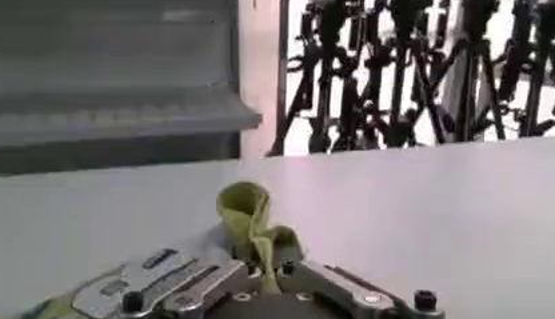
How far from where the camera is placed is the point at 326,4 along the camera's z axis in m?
1.22

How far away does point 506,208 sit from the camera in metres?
0.52

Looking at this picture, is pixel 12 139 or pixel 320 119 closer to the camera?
pixel 12 139

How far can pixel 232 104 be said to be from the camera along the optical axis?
3.975ft

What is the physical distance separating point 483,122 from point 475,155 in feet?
2.93

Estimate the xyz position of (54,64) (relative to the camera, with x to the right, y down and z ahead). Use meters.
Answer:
(-0.661, -0.280, 1.237)

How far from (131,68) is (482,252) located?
45.45 inches

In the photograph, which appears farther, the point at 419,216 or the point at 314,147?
the point at 314,147

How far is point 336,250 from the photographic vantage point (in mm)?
411

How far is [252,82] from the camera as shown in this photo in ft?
4.83

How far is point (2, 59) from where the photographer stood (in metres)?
1.19

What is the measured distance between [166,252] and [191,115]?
743 mm

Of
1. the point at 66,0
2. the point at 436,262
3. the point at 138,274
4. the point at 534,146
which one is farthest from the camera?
the point at 66,0

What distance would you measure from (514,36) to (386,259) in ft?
4.08

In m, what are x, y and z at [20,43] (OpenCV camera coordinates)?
(-0.739, -0.334, 1.191)

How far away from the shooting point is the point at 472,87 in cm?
149.5

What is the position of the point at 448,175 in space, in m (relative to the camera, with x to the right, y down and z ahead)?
(0.225, 0.021, 0.606)

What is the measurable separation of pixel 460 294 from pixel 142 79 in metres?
1.18

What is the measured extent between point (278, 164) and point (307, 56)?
2.737 ft

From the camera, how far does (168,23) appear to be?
131.1 cm

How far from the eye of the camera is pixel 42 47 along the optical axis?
121.2 centimetres

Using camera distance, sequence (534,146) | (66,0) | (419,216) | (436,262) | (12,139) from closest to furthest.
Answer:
(436,262)
(419,216)
(534,146)
(12,139)
(66,0)

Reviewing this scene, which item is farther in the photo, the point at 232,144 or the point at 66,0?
the point at 232,144
